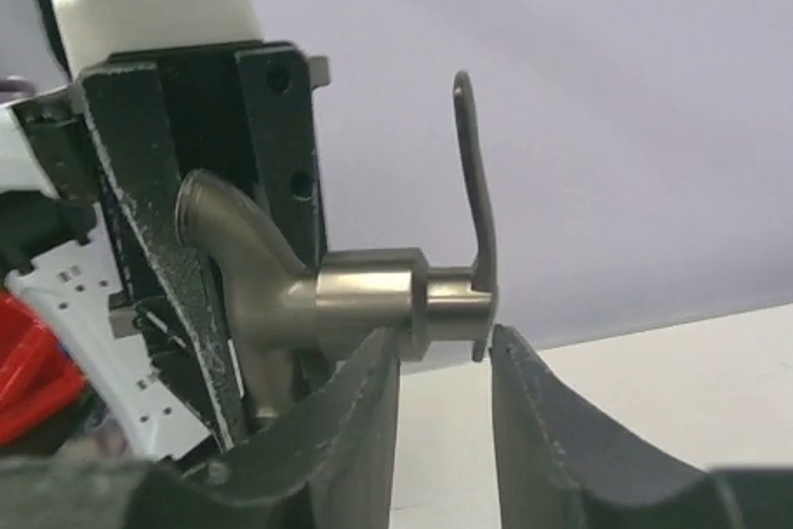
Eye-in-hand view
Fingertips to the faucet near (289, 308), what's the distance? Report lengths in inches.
Looks like 1.7 inches.
